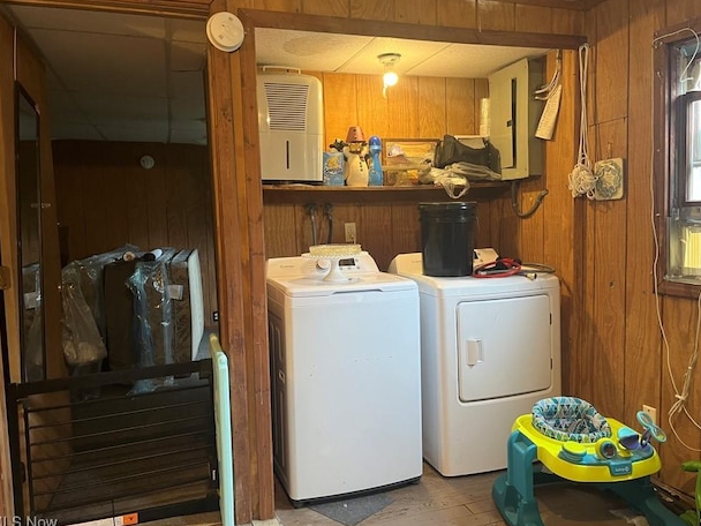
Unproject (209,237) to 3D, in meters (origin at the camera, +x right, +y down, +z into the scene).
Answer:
(-1.58, -0.29, 6.14)

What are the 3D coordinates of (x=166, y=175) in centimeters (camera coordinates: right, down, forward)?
(-198, -94, 591)

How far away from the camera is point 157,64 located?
3.04 meters

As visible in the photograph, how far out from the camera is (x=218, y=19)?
202cm

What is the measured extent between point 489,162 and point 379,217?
68 centimetres

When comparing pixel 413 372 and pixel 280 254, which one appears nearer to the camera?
pixel 413 372

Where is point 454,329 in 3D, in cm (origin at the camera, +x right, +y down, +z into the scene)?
(47, 30, 247)

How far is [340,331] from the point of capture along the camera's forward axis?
230 centimetres

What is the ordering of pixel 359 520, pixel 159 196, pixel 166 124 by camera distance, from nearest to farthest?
1. pixel 359 520
2. pixel 166 124
3. pixel 159 196

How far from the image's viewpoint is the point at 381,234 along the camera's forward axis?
124 inches

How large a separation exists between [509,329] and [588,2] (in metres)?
1.54

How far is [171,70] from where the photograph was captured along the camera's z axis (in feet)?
10.5

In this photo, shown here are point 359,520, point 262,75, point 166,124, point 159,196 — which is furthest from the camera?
point 159,196

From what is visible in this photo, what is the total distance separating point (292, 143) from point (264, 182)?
0.79 ft

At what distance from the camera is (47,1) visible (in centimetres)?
191

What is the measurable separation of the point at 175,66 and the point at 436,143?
1.55 meters

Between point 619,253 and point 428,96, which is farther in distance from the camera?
point 428,96

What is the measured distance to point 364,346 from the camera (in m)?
2.34

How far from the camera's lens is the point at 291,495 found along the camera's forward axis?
235cm

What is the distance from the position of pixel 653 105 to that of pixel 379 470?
1.91 meters

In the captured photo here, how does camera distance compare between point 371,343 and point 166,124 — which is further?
point 166,124

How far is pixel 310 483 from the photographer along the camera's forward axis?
231cm

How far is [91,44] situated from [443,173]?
1.86 metres
